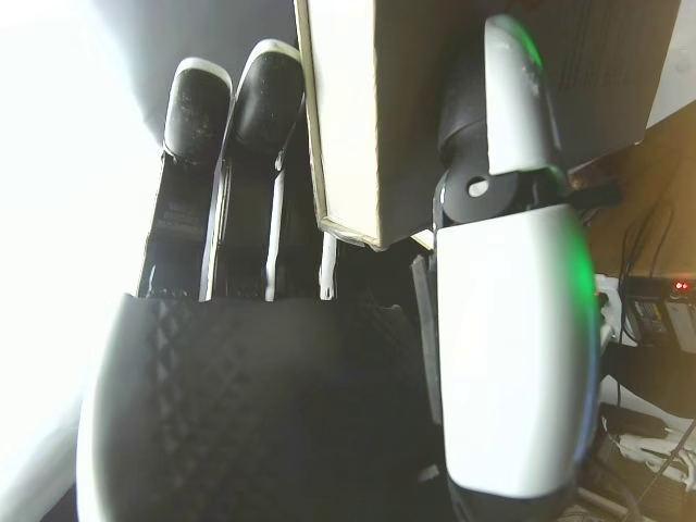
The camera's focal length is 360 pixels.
How far away does the surface at (x=674, y=81) sit from the point where this was shot?
A. 7.3 inches
B. 15.1 inches
B
Estimate the camera's range to the surface at (x=660, y=253).
A. 16.5 inches
B. 26.8 inches
B
Distance between the surface at (x=660, y=253) and the surface at (x=674, y=252) please
A. 3.1 inches
B. 5.7 inches
C. 0.9 inches
D. 1.7 inches
C
what is distance of the surface at (x=674, y=252) to the camera
A. 17.5 inches
B. 7.9 inches
C. 11.8 inches
D. 26.0 inches
D
